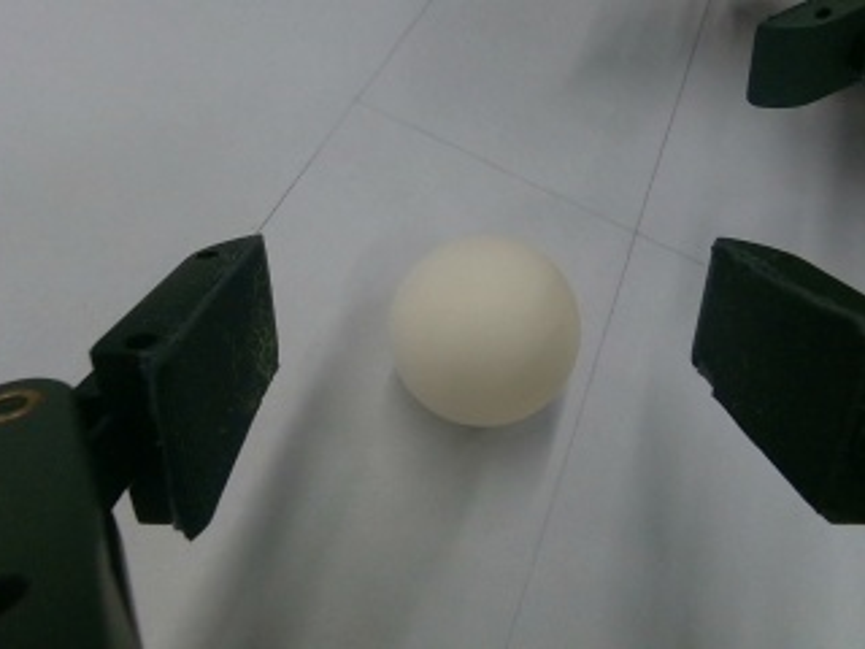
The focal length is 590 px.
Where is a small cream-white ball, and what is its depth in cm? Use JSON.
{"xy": [485, 331], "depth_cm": 10.8}
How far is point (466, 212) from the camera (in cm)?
16.5
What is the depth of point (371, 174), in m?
0.164
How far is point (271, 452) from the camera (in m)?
0.125
